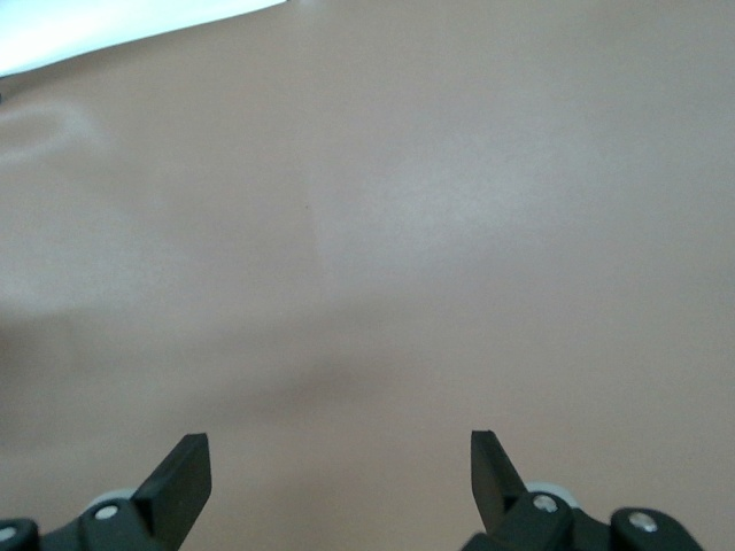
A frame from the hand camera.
> How far back from the lens is the spot at <389, 227>?
Around 24.5 inches.
> How much distance separates the camera from the spot at <226, 82>?
Around 24.2 inches.
> Give me the depth of the spot at <40, 472>.
Around 26.6 inches.
> What depth does the camera see the spot at <394, 387> at?
Around 25.2 inches.
> What's the depth of the spot at <374, 31> in this frame?
Around 23.6 inches.
> What is the Euclidean distance between the spot at <394, 387> and the spot at <523, 356>?
Around 7.4 inches.
> What's the depth of the spot at <523, 356> in this frame?
Around 24.8 inches.
